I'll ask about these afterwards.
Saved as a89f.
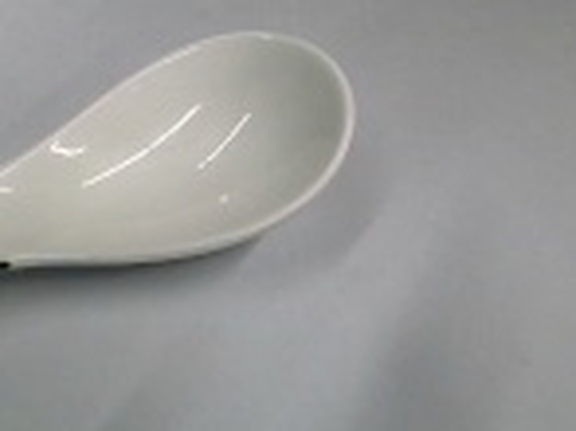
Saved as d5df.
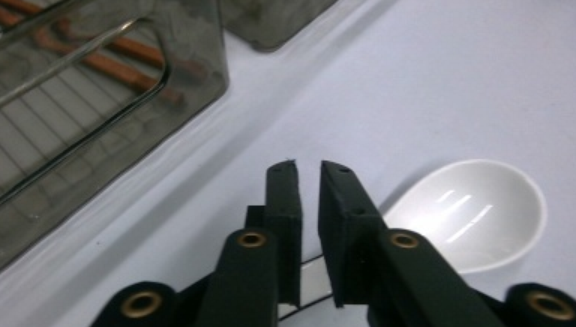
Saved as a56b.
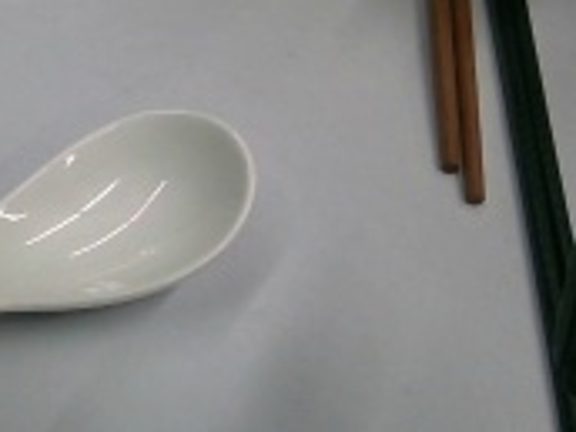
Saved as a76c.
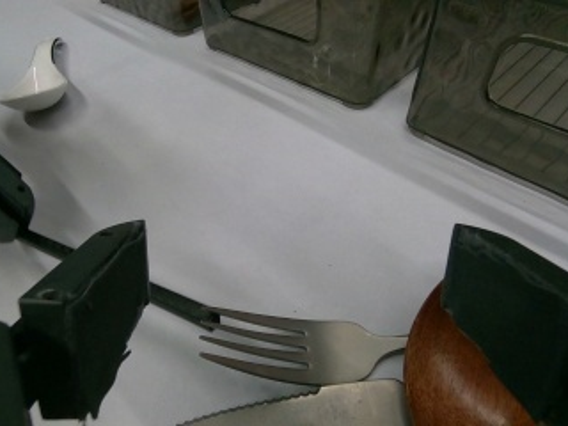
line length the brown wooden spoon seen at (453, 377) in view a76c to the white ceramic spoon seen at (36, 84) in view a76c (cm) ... 29.4
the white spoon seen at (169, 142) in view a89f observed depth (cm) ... 15.7
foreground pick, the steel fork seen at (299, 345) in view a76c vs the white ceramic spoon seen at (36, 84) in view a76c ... steel fork
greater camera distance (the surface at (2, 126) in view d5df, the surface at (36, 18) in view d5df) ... surface at (2, 126) in view d5df
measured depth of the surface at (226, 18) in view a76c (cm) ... 26.2
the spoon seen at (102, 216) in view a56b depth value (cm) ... 15.4
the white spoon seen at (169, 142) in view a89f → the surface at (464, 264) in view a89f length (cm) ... 6.2
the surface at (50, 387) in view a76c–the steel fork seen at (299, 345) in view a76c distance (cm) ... 9.4
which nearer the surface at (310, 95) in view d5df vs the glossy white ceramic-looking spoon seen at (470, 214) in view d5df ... glossy white ceramic-looking spoon seen at (470, 214) in view d5df
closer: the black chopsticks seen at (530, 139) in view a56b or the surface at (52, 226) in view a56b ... surface at (52, 226) in view a56b
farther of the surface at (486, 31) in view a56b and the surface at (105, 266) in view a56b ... surface at (486, 31) in view a56b
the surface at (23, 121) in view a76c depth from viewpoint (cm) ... 24.8
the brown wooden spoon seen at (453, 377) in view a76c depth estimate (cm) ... 11.2
